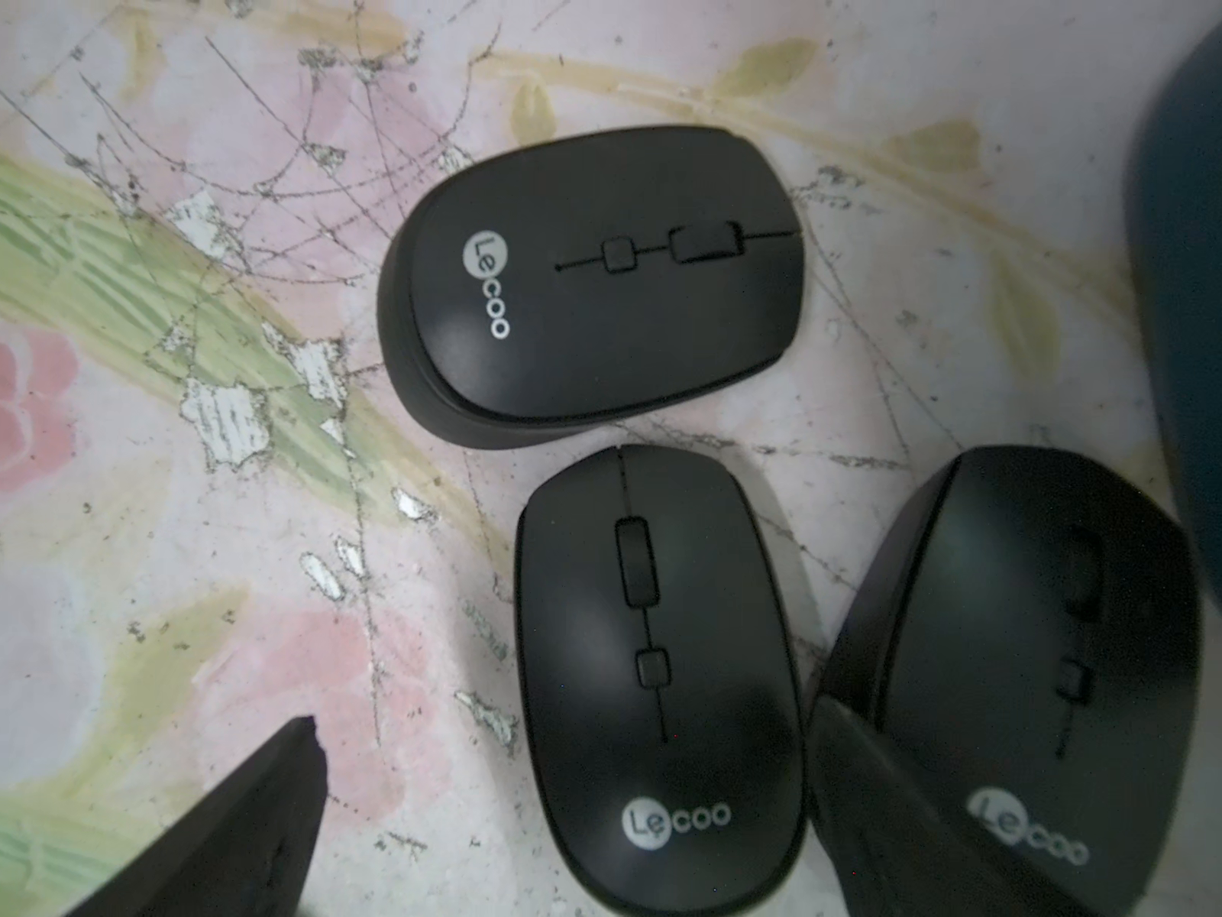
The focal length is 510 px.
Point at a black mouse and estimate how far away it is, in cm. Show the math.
Position in the image: (593, 281)
Edges: (381, 341), (795, 216)
Span in pixels = √((795 - 381)² + (341 - 216)²) = 432 px
Real span ≈ 9.3 cm
Depth = focal length × real span / span in pixels = 510 × 9.3 / 432 = 11.0 cm
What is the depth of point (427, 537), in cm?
13.5
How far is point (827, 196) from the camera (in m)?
0.126
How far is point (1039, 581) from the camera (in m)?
0.098
